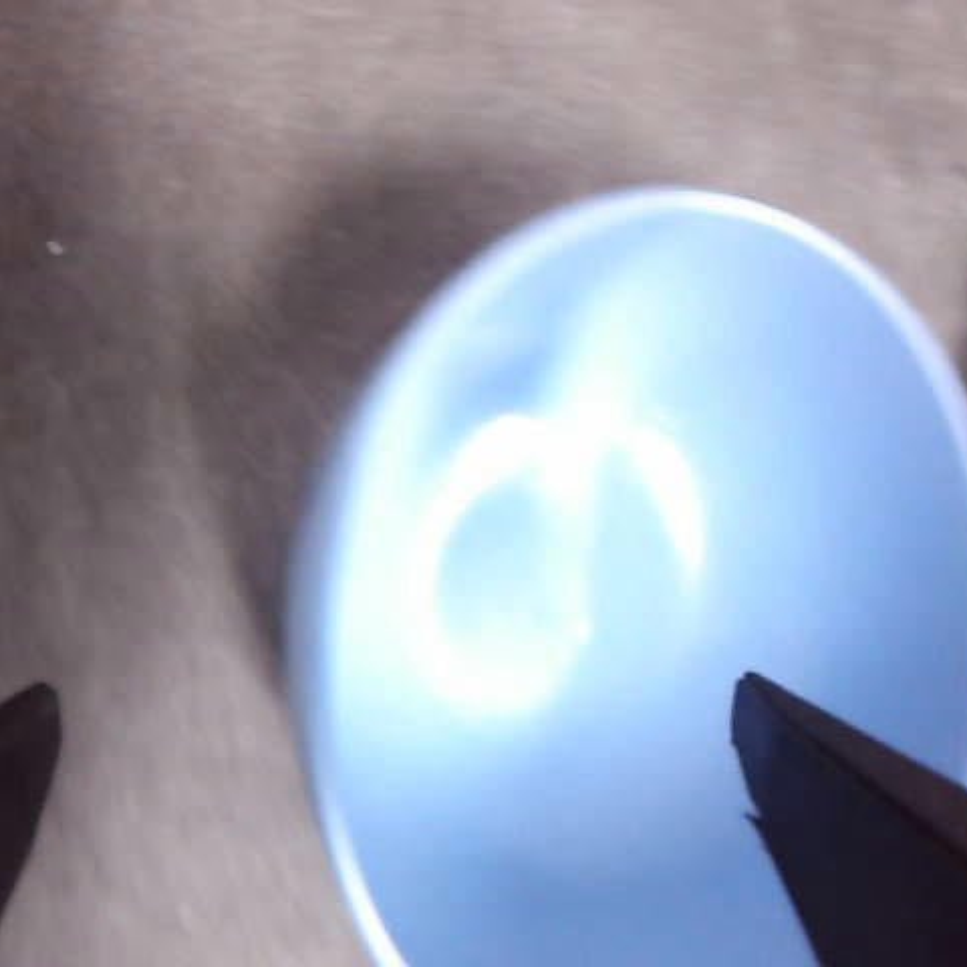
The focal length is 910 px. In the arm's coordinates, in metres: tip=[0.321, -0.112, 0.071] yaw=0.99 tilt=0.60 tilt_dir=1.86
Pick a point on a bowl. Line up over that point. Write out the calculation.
Bowl: at (645, 583)
Where the gripper would land: (291, 666)
Offset right in the image: about 0.075 m
Offset up in the image: about 0.015 m
Image right, in the arm's axes = (cos(yaw), sin(yaw)) = (cos(0.99), sin(0.99)) = (0.549, 0.836)
Image up, in the arm's axes = (-sin(yaw), cos(yaw)) = (-0.836, 0.549)
Move = offset right * image right + offset up * image up = 0.075 * (0.549, 0.836) + 0.015 * (-0.836, 0.549) = (0.029, 0.071) m
Goal = tip + move = (0.321, -0.112) + (0.029, 0.071) = (0.350, -0.041) m
Distance to move = sqrt(0.029^2 + 0.071^2) = 0.077 m
Lined up before moving (within 0.02 m)? 0.077 >= 0.02, so no
